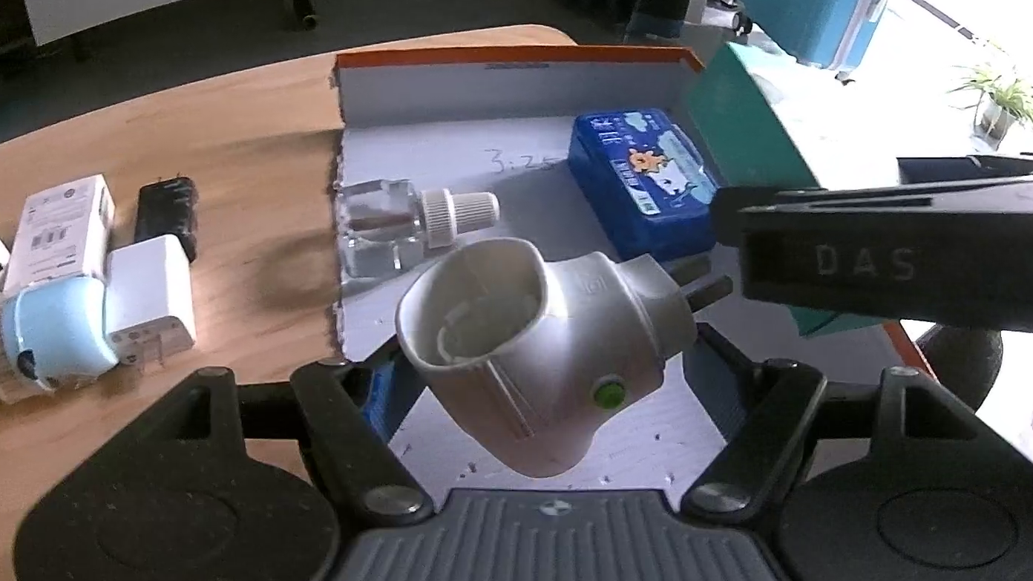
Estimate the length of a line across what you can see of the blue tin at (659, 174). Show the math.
Actual span ≈ 6.4 cm
Edges: (594, 212), (698, 153)
Span in the image = √((698 − 594)² + (212 − 153)²) = 120 px
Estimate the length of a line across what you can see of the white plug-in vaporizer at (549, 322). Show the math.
Actual span ≈ 5.2 cm
Edges: (449, 416), (614, 262)
Span in the image = √((614 − 449)² + (416 − 262)²) = 226 px
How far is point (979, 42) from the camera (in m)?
1.830
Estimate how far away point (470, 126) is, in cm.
32.8
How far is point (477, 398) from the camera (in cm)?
11.0
